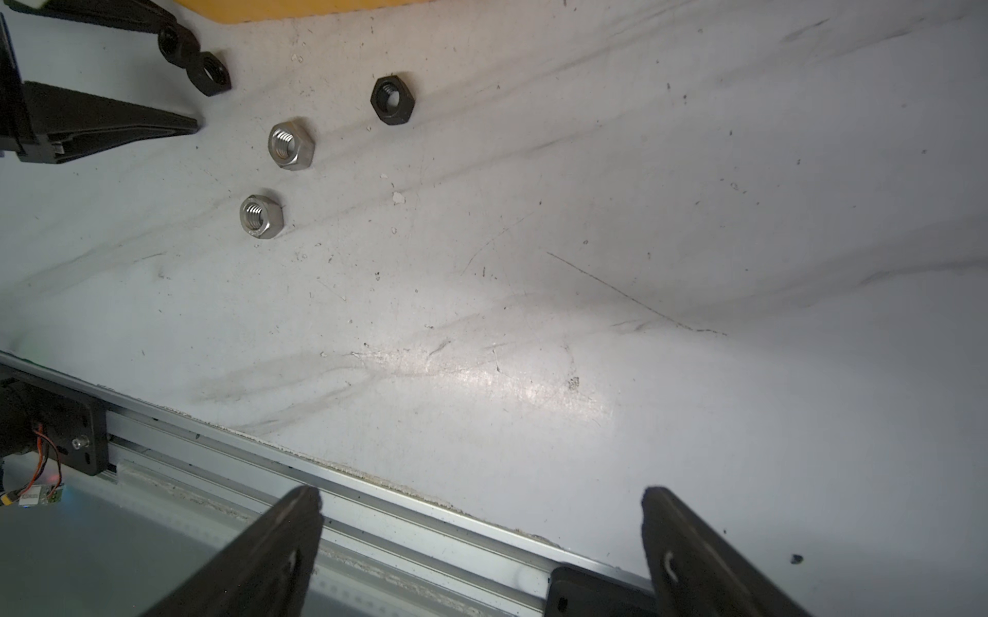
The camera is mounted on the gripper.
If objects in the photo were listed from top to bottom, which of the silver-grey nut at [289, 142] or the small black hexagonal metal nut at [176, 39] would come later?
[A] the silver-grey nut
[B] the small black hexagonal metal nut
A

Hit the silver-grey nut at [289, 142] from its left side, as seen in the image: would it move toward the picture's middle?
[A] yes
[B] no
A

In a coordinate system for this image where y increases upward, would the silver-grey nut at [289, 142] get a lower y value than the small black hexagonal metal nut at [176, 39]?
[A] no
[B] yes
B

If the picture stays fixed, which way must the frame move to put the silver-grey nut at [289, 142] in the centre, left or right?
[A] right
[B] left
B

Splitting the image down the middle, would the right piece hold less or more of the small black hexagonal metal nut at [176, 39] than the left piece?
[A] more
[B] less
B

